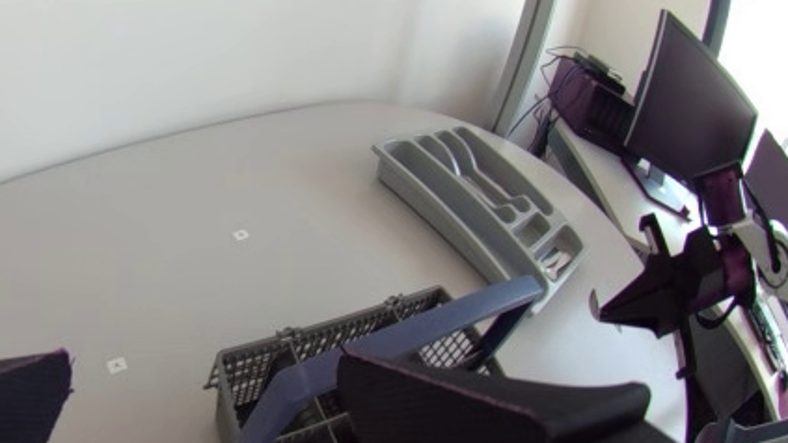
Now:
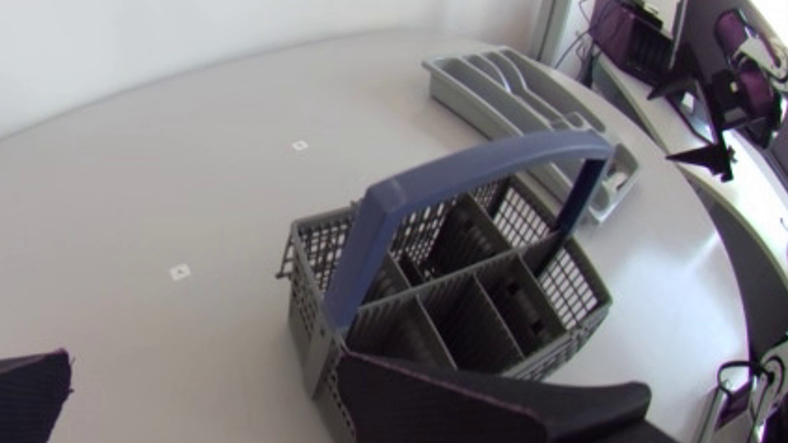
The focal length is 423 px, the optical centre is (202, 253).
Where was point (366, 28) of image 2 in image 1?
[321, 99]
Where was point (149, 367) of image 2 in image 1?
out of view
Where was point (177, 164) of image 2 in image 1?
[120, 249]
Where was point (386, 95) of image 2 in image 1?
[333, 179]
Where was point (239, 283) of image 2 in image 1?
[172, 381]
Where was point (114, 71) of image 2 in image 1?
[66, 138]
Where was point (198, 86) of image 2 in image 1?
[147, 160]
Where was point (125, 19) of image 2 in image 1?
[80, 87]
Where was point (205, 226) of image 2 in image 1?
[143, 319]
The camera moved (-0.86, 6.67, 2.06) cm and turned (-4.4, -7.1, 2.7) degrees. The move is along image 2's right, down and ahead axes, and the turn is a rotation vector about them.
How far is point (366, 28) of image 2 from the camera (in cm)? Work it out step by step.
In image 1: (321, 99)
Lens distortion: too large to triangulate
Estimated depth ≈ 74.9 cm
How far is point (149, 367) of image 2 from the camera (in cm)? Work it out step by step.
In image 1: out of view, so can't triangulate
Estimated depth ≈ 34.6 cm
